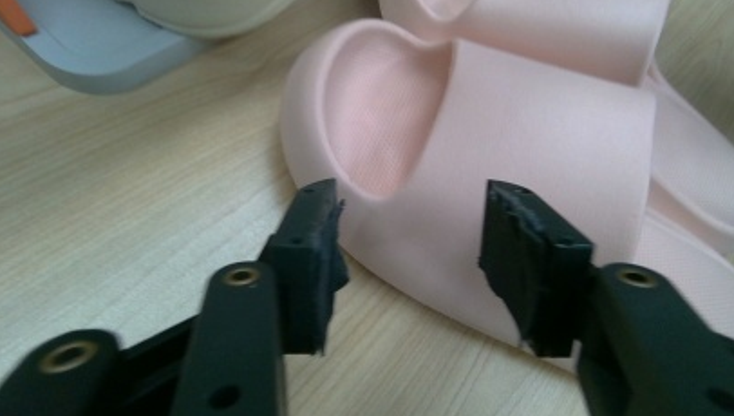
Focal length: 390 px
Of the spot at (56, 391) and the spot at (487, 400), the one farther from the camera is the spot at (487, 400).
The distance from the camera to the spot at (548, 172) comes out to 13.3 cm.
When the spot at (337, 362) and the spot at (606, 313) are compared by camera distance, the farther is the spot at (337, 362).
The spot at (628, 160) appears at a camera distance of 13.5 cm.
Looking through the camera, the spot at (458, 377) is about 16.1 cm away.
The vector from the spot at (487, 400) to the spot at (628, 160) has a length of 10.8 cm.
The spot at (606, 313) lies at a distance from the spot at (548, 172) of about 7.7 cm.
